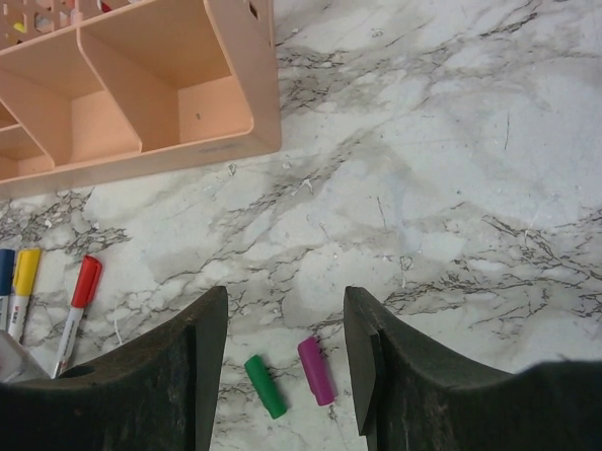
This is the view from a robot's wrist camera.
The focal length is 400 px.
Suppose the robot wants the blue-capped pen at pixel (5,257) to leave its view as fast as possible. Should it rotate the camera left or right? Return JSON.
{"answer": "right"}

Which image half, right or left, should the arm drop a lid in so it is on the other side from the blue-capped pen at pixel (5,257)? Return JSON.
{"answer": "right"}

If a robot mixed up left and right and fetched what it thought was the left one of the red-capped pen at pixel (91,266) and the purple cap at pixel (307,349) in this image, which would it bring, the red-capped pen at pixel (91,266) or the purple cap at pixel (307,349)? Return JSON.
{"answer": "the purple cap"}

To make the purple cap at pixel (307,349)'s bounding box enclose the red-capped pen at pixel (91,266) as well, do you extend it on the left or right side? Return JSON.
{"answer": "left"}

